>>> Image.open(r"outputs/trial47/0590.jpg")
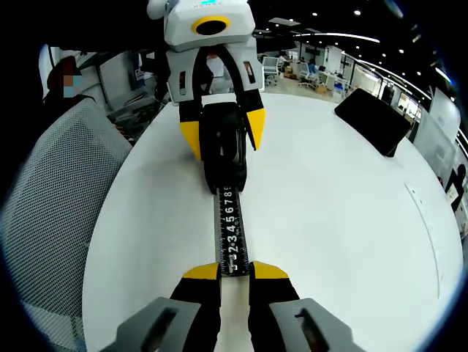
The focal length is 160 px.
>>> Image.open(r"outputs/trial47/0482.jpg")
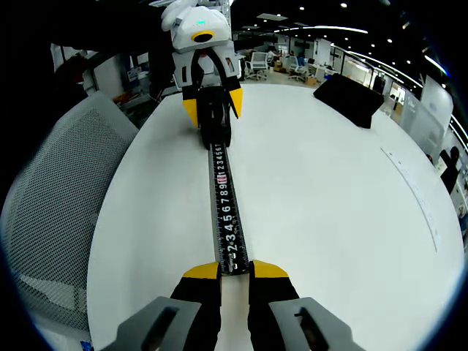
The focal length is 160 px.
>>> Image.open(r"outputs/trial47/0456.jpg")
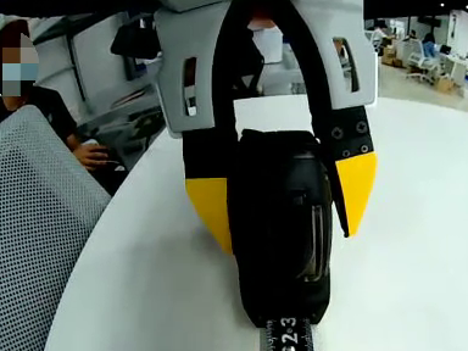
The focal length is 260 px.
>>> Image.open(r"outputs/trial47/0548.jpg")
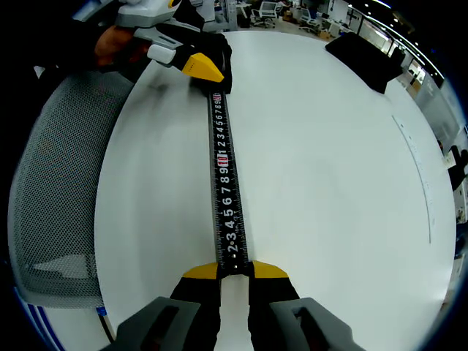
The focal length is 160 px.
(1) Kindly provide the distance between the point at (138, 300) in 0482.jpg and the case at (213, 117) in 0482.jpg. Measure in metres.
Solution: 0.246
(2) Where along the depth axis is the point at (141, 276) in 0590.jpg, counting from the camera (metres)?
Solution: 0.115
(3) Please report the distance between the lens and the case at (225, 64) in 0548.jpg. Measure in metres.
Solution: 0.157
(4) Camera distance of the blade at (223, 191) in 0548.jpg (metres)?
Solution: 0.128
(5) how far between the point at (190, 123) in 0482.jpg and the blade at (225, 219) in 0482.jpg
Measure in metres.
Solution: 0.243
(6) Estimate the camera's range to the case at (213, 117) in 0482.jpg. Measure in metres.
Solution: 0.207
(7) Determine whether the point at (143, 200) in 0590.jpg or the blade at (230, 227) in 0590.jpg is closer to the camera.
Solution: blade at (230, 227) in 0590.jpg
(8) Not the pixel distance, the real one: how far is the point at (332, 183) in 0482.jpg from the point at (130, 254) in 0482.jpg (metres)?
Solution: 0.263
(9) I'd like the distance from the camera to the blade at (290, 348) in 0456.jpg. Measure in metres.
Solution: 0.102
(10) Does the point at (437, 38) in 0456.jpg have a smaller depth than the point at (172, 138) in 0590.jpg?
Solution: No
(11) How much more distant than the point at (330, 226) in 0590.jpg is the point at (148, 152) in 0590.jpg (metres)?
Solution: 0.104
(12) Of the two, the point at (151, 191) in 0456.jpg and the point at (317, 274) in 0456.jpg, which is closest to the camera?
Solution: point at (317, 274) in 0456.jpg
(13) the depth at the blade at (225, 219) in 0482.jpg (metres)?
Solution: 0.146
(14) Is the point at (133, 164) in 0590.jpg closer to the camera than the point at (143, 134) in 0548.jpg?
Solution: No
